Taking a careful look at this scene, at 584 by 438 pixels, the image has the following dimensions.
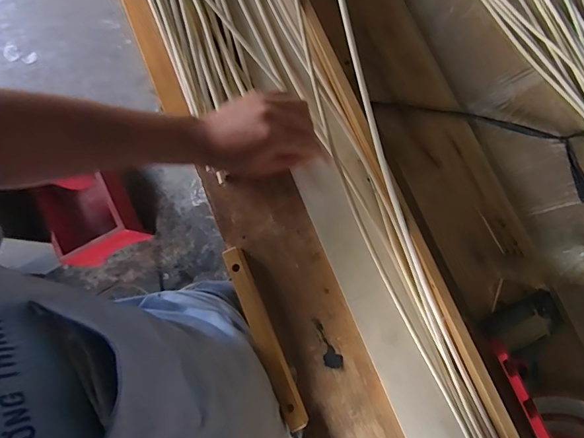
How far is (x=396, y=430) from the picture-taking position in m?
0.46

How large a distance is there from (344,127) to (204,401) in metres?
0.34

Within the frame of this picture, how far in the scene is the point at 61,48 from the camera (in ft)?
5.59

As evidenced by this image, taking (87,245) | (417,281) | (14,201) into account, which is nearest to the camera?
(417,281)

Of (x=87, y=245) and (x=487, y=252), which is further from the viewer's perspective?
(x=87, y=245)

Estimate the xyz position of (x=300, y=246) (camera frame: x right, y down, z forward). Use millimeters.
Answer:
(14, 35, 505)

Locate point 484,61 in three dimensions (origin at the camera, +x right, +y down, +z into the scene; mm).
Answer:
(334, -273, 620)

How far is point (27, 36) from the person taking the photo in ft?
5.76

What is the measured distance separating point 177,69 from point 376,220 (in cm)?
33.2

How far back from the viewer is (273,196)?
0.52m

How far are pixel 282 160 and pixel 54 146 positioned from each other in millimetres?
210

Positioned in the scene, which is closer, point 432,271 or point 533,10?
point 432,271

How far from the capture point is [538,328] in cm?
50.6

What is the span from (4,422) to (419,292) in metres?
0.36

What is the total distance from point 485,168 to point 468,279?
18.3 centimetres

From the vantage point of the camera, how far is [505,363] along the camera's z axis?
1.352 feet

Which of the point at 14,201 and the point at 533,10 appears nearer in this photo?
the point at 533,10

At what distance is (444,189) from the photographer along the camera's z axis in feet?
1.95

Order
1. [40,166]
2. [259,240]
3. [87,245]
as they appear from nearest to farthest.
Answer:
[40,166], [259,240], [87,245]

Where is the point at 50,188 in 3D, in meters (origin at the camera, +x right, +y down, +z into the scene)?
(-0.762, -0.103, 1.395)

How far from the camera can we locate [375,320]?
459 millimetres

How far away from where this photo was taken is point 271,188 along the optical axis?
0.52 meters

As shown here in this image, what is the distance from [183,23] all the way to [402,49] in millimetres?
340
